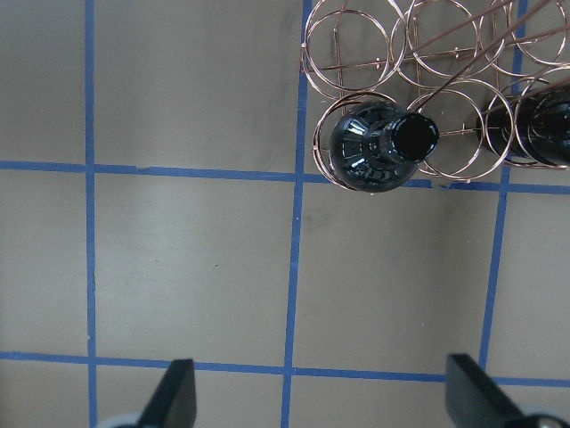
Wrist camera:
distance camera to the basket at <356, 44> (m) ... 0.456
depth to the spot at <8, 390> (m) ... 0.518
the spot at <473, 281> depth (m) ... 0.490
camera depth of the spot at <230, 395> (m) ... 0.514
the spot at <468, 119> z-depth (m) ... 0.463
est. distance the spot at <332, 404> to the basket at <356, 44> (m) ... 0.430
